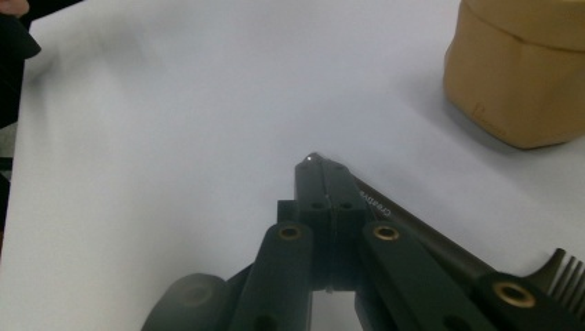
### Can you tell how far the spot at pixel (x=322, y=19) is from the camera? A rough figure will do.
approx. 10 in

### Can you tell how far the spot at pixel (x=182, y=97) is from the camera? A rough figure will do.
approx. 9 in

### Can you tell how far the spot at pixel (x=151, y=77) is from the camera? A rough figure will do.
approx. 10 in

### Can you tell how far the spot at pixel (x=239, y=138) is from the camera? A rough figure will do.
approx. 8 in

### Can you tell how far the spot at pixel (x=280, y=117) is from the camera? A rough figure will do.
approx. 8 in

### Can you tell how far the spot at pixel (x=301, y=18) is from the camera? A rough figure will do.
approx. 10 in

